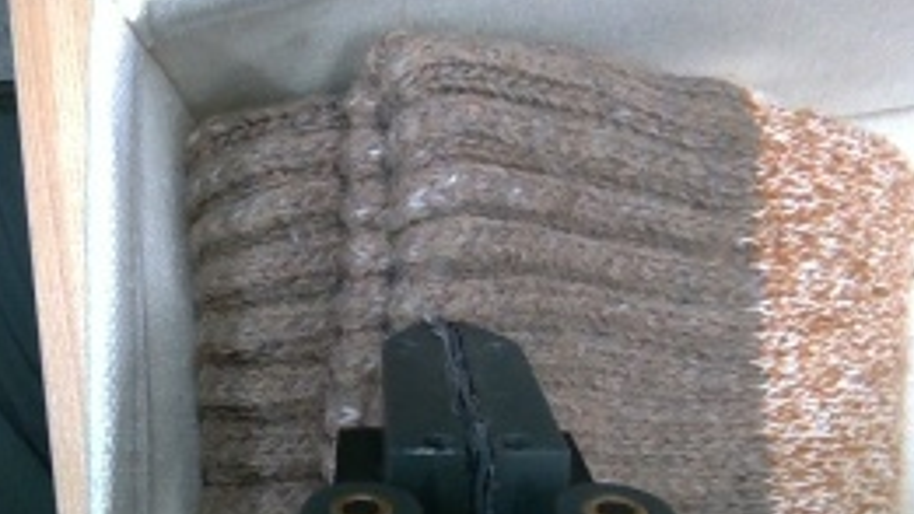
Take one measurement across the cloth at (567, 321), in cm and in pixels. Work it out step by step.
Real size ≈ 11.8 cm
Opposite edges: (201, 321), (905, 321)
Apparent size = 905 - 201 = 704 px
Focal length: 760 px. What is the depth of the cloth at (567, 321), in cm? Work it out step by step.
Depth = focal length × real size / apparent size = 760 × 11.8 / 704 = 12.7 cm
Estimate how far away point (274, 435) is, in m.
0.108
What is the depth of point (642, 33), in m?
0.128
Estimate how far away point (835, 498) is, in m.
0.120
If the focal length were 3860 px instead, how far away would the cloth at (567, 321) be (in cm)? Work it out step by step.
Depth = focal length × real size / apparent size = 3860 × 11.8 / 704 = 64.7 cm
